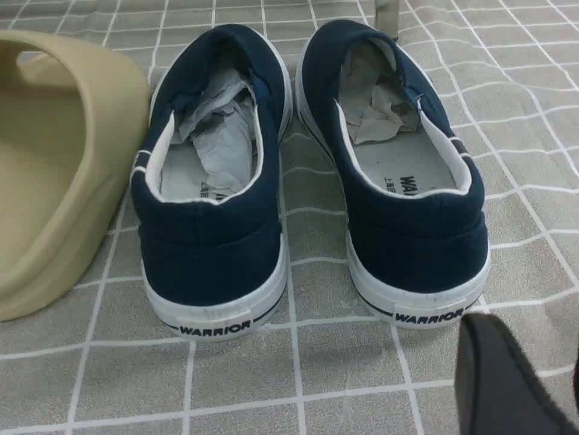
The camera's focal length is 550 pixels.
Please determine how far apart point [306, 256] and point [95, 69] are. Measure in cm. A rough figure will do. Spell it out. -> eighteen centimetres
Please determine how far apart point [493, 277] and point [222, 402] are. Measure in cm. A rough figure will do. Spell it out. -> fifteen centimetres
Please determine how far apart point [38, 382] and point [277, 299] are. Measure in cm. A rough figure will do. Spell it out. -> twelve centimetres
